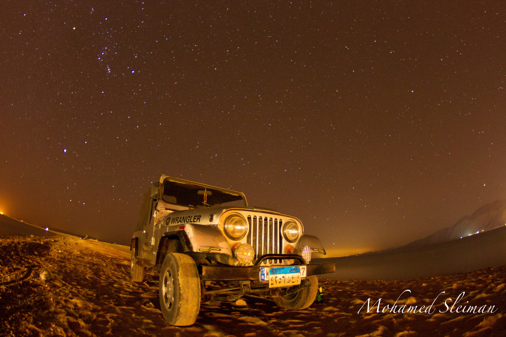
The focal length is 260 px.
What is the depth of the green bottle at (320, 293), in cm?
446.9
